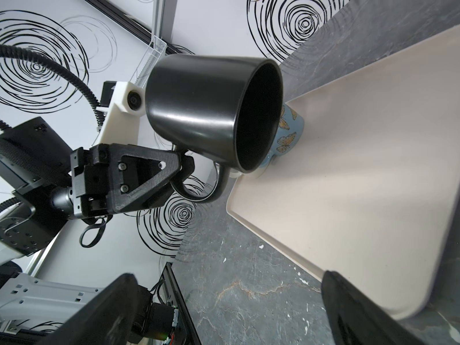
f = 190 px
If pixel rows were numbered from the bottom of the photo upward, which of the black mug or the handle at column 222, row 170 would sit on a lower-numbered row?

the handle

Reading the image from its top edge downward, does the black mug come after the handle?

no

